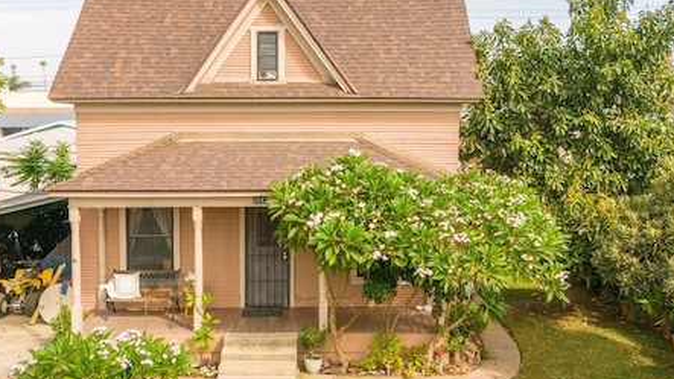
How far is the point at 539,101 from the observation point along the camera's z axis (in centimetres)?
1701

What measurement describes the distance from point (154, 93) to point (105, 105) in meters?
1.34

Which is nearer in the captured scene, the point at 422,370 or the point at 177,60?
the point at 422,370

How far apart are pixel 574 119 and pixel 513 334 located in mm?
5626

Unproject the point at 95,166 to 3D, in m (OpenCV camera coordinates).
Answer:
(-6.13, -0.58, 16.34)

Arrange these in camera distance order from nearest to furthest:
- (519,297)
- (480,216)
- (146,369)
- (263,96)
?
(146,369) → (480,216) → (263,96) → (519,297)

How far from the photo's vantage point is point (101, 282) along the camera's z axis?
16.4 metres

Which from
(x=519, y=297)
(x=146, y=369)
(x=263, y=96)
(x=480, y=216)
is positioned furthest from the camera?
(x=519, y=297)

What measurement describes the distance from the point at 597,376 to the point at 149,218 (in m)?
10.9

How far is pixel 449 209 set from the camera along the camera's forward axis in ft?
40.5

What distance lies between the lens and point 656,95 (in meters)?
16.8

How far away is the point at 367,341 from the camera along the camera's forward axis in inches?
550

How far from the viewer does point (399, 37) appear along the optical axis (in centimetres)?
1779

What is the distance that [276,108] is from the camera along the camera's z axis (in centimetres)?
1659

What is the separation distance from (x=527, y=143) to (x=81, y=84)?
11.4 meters

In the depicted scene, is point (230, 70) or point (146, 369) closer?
point (146, 369)

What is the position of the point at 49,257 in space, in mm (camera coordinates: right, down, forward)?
(-8455, 2008, 19043)

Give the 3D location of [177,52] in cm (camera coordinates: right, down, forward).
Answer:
(-428, -367, 1719)

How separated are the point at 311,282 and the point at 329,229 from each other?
16.7 ft

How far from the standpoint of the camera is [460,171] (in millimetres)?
17360

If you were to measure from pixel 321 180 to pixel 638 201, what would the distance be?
652cm

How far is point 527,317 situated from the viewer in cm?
1752

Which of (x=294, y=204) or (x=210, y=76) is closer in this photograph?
(x=294, y=204)
